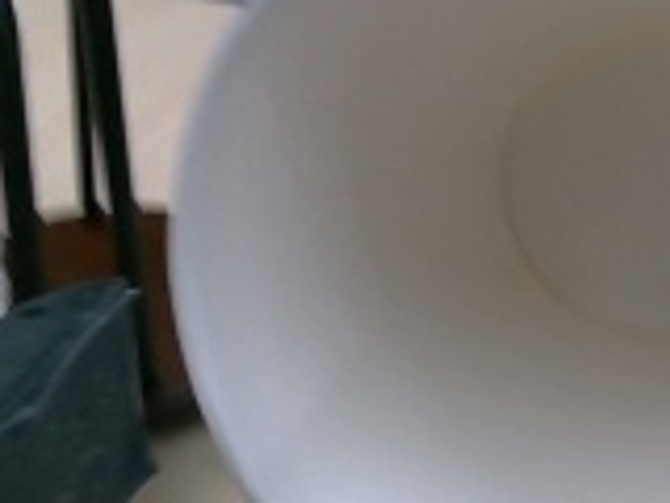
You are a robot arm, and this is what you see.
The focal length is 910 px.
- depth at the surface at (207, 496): 9 inches.
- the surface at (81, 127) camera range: 12 inches.
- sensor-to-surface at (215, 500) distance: 9 inches.
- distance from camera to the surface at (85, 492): 3 inches.
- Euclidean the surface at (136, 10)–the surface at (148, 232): 11 inches.
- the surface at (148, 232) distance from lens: 12 inches.
